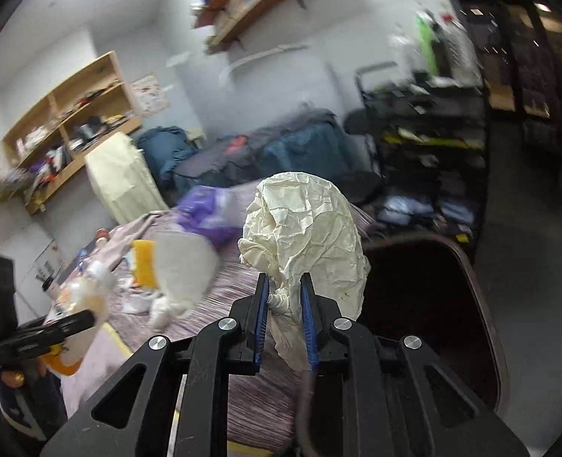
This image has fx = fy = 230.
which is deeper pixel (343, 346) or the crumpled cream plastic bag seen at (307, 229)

the crumpled cream plastic bag seen at (307, 229)

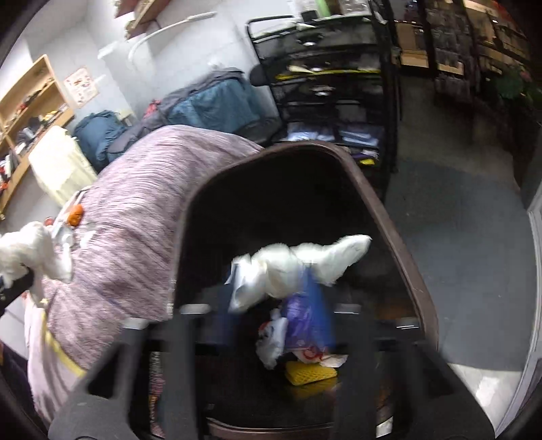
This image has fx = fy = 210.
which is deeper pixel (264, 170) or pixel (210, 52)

pixel (210, 52)

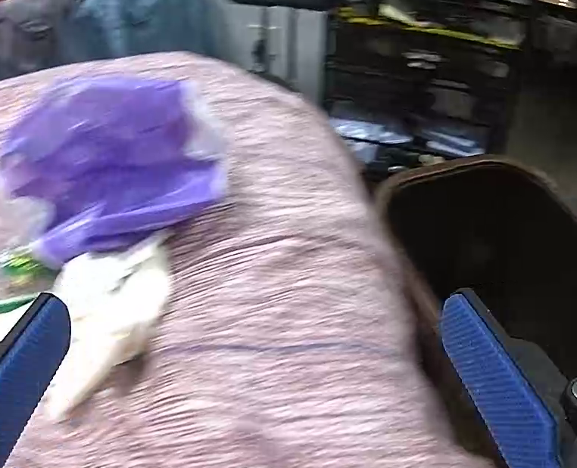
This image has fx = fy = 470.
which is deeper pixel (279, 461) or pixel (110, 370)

pixel (110, 370)

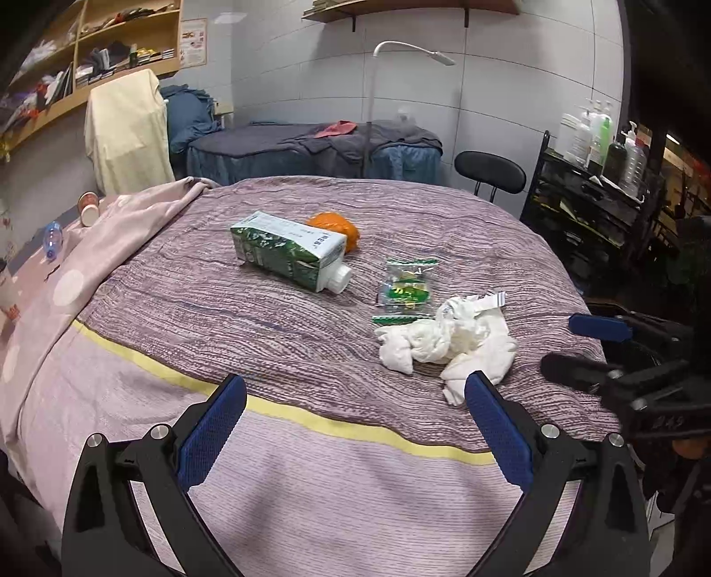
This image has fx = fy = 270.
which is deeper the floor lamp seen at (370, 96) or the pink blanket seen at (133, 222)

the floor lamp

